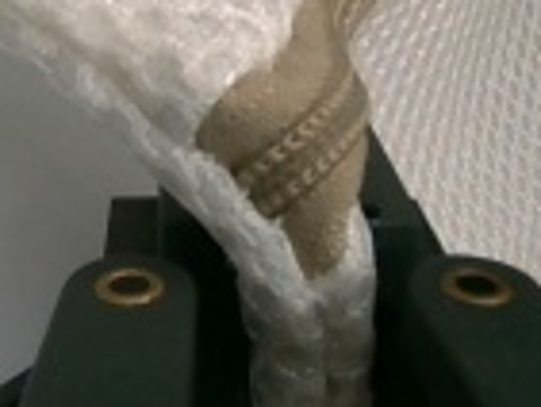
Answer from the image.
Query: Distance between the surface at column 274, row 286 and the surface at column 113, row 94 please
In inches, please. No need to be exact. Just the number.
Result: 1
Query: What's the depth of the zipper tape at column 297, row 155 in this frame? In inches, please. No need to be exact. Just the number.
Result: 3
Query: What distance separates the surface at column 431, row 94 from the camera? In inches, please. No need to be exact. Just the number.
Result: 6
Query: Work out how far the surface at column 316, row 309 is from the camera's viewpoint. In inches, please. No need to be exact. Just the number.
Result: 3
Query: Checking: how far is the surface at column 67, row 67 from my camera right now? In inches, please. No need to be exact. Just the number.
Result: 3
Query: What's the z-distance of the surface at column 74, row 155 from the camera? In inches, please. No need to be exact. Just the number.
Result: 4
